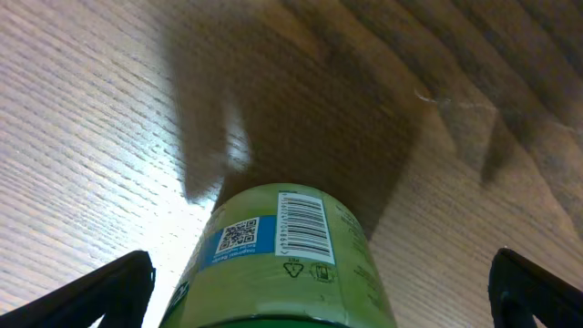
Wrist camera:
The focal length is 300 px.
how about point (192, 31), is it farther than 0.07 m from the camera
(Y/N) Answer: Y.
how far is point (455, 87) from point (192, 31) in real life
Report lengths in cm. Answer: 9.2 cm.
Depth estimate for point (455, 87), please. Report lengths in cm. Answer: 10.4 cm.
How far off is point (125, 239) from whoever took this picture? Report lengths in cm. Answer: 12.6 cm.
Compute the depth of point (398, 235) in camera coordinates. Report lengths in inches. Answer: 5.1 in.
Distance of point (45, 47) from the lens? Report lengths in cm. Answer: 9.6 cm.
